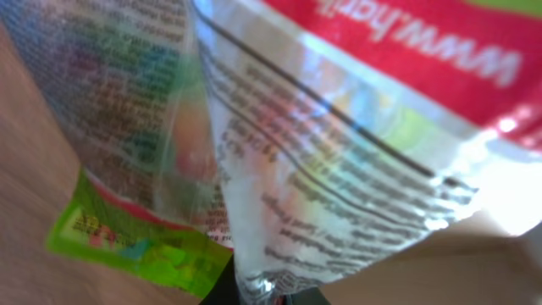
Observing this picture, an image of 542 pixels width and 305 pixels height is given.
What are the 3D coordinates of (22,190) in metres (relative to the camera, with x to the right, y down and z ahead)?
(-0.159, 0.025, 0.176)

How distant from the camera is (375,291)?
0.681m

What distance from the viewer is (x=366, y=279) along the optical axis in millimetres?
700

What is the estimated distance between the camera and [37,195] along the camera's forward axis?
18.6 centimetres

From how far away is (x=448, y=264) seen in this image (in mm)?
705

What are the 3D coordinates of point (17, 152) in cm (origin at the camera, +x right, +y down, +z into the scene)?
(-16.1, 0.1, 17.4)

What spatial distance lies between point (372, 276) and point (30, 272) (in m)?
0.715

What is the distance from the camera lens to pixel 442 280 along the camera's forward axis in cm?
68.4

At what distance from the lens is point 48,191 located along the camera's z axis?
0.195 m

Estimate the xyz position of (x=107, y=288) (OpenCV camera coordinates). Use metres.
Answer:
(-0.150, 0.127, 0.252)

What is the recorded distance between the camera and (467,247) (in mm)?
692

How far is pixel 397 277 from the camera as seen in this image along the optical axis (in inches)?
27.39

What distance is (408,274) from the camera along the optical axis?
698 millimetres

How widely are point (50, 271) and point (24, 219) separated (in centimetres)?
4.4
